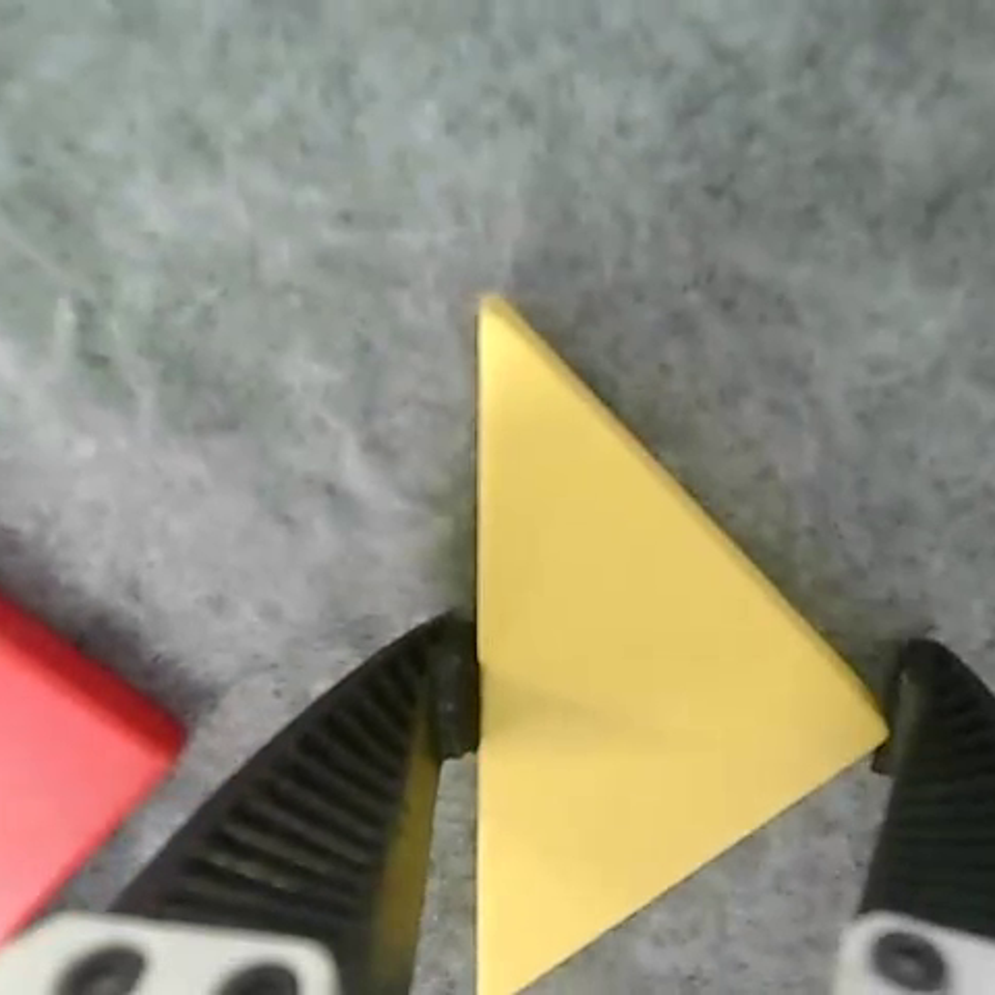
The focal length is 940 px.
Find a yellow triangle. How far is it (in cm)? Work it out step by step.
Position in the image: (664, 705)
Edges: (479, 646), (828, 646)
Span in the image = 828 - 479 = 349 px
Real span ≈ 4.0 cm
Depth = focal length * real span / span in the image = 940 * 4.0 / 349 = 10.8 cm
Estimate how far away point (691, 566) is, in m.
0.103
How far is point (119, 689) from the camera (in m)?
0.118
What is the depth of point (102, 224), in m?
0.097
